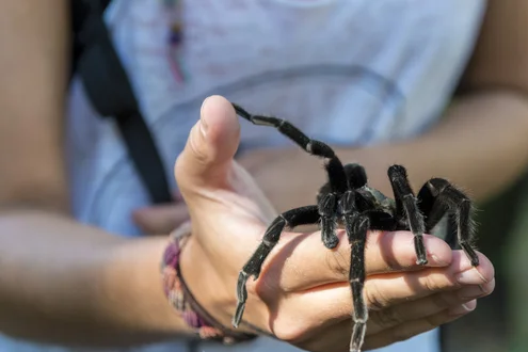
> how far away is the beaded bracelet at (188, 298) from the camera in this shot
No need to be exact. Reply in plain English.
It's about 519 millimeters away.
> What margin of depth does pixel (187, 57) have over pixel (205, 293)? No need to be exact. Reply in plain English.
About 84 millimeters.
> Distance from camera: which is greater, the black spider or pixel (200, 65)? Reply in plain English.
Pixel (200, 65) sits farther back.
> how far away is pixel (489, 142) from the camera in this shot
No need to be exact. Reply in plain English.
It's about 669 millimeters away.
